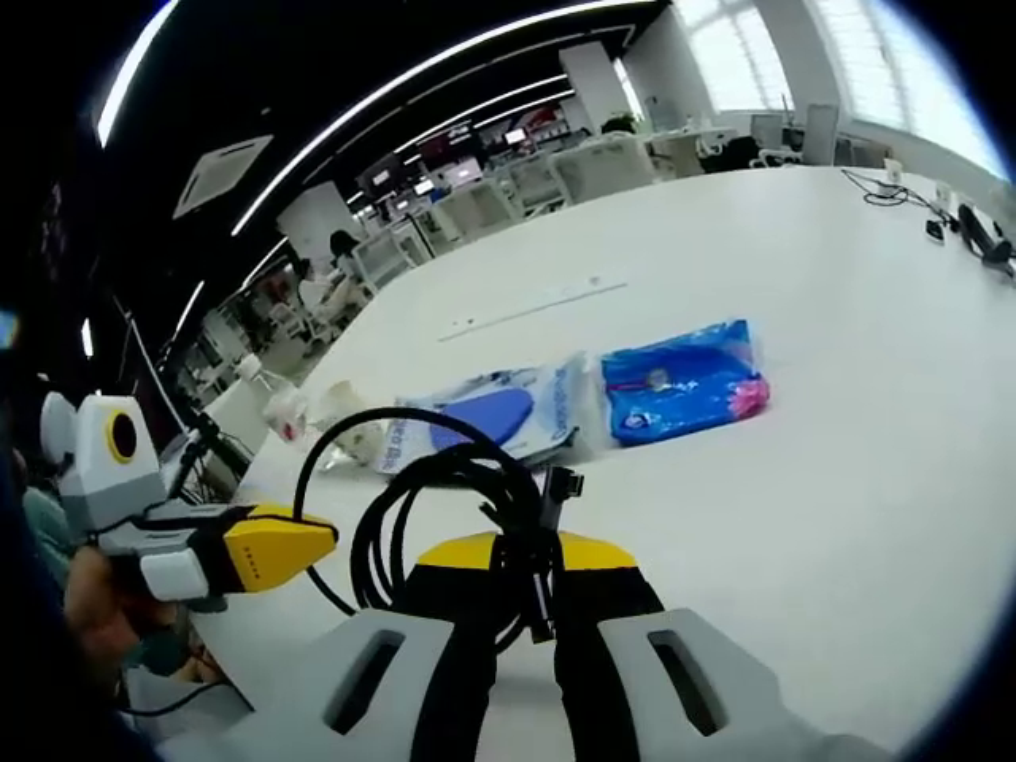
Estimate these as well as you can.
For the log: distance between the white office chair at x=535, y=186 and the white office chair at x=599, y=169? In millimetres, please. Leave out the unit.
1350
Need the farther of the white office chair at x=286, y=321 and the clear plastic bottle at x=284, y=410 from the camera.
white office chair
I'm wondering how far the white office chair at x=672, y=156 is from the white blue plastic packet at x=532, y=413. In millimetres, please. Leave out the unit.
3006
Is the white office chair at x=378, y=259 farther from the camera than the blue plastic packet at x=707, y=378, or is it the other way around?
white office chair
